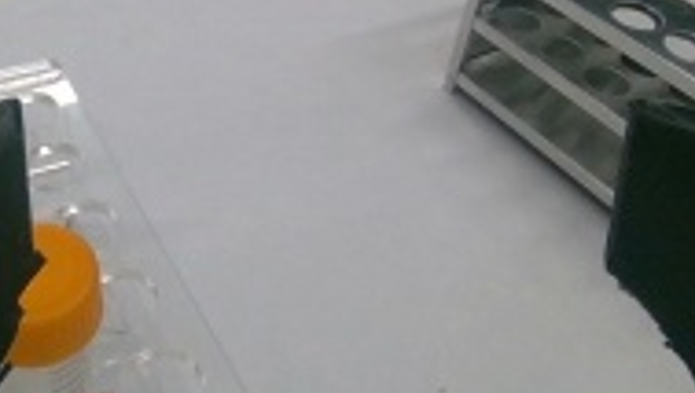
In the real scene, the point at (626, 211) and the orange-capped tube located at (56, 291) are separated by eight centimetres, point to point.
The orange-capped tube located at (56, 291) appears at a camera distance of twelve centimetres.
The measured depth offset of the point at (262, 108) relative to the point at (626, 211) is twenty-four centimetres.
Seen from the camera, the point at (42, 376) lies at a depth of twelve centimetres.
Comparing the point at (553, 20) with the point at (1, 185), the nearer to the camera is the point at (1, 185).
